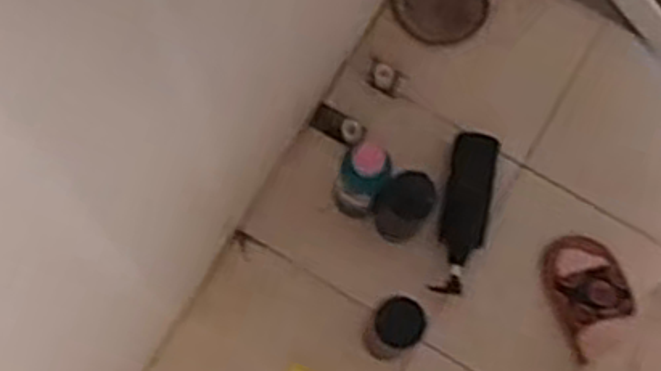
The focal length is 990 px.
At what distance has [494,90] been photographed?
56.10 inches

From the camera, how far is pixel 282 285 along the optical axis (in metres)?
1.352

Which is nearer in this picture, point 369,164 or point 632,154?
point 369,164

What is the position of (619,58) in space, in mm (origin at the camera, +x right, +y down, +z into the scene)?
(412, -181, 1428)

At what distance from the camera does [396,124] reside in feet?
4.644

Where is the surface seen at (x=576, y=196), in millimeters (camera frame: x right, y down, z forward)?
(344, 16, 1397)

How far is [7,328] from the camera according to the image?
1248 mm

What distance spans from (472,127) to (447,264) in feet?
0.668

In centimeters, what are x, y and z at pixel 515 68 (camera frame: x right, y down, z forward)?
(26.5, -16.9, 143.6)

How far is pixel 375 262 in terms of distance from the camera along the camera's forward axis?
1.367m

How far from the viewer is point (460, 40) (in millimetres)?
1449

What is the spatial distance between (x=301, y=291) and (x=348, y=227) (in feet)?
0.363

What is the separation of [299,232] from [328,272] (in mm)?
69

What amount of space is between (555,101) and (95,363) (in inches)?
28.85

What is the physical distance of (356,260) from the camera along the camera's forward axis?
1368 millimetres

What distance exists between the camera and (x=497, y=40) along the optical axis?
1453 millimetres

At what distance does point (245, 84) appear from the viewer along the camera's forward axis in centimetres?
138.6

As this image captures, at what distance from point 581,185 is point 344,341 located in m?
0.397

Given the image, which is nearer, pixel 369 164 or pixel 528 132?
pixel 369 164

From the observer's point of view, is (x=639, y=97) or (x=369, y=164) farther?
(x=639, y=97)

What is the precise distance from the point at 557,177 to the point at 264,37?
0.457 metres
